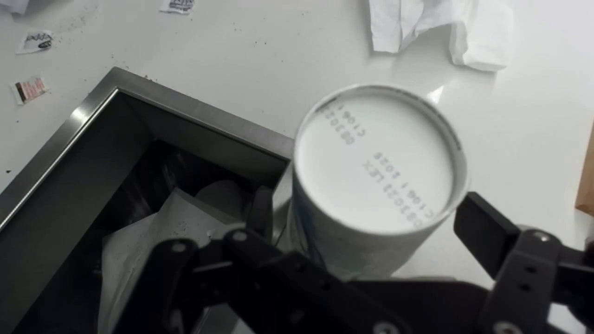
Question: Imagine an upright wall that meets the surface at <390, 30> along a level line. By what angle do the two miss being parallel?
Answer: 69°.

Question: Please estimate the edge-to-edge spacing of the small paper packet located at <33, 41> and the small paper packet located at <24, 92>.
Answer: 2.9 centimetres.

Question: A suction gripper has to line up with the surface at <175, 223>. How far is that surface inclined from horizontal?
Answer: 30°.

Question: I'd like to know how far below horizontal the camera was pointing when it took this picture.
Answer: 65°.

